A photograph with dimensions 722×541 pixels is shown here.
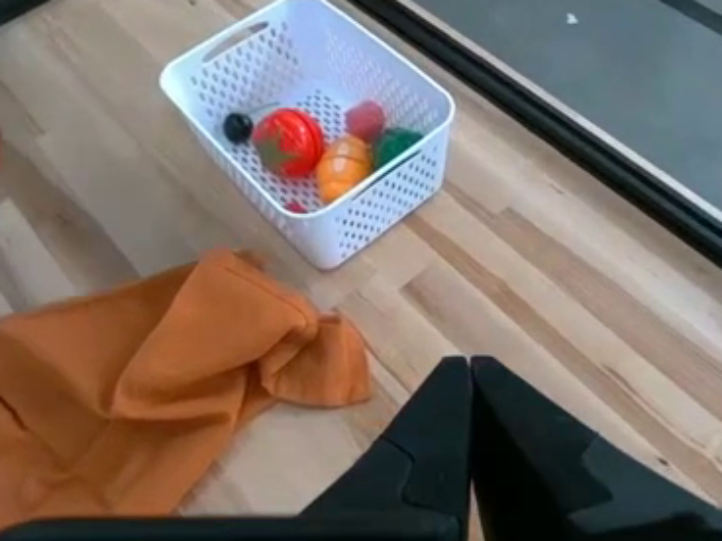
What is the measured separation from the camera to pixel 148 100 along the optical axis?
1.974 feet

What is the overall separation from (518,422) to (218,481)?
0.374 meters

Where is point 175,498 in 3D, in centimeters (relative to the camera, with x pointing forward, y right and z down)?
(40.2, -11.3, 14.0)

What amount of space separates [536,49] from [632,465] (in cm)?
189.7

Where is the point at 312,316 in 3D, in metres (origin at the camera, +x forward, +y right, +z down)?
(0.430, -0.031, 0.030)

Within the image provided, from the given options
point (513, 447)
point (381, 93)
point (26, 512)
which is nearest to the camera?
point (513, 447)

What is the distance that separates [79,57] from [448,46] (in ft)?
1.171

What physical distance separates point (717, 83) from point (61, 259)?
5.662 feet

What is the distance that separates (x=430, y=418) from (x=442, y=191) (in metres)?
0.442

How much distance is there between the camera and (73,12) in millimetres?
679

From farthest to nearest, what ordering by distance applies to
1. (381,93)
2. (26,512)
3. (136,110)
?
(136,110) → (381,93) → (26,512)

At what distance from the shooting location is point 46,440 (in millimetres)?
429

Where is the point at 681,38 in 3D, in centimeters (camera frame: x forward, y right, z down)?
(175.3, 91.9, -66.7)

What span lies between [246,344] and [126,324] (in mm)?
101

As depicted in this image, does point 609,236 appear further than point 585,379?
Yes

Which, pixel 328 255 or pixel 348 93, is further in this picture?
pixel 348 93

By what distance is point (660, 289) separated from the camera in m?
0.445

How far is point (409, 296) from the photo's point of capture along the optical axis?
1.529 ft

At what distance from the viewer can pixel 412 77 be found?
46.6 centimetres

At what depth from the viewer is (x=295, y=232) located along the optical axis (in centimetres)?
45.3

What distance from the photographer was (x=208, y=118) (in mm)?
542

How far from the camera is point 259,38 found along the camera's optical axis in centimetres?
53.0

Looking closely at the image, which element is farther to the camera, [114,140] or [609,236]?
[114,140]
